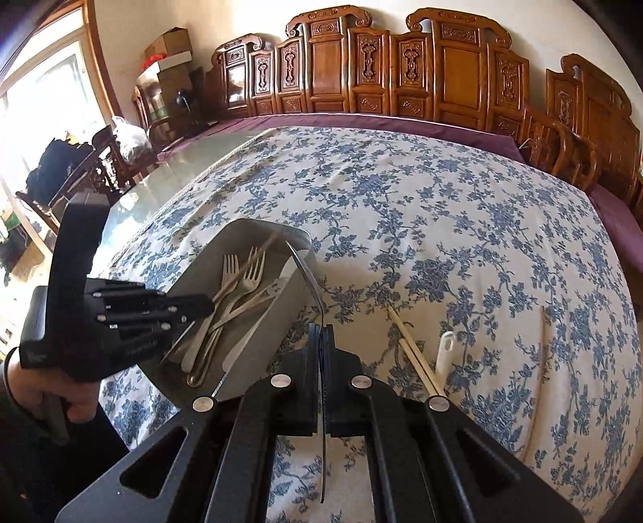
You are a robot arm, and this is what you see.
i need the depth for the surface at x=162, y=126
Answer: The depth is 125.9 cm.
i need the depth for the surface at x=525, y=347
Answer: The depth is 18.2 cm.
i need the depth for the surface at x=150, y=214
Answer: The depth is 47.6 cm.
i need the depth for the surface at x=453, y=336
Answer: The depth is 21.0 cm.
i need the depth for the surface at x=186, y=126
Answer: The depth is 140.2 cm.
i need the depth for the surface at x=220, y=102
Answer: The depth is 144.7 cm.
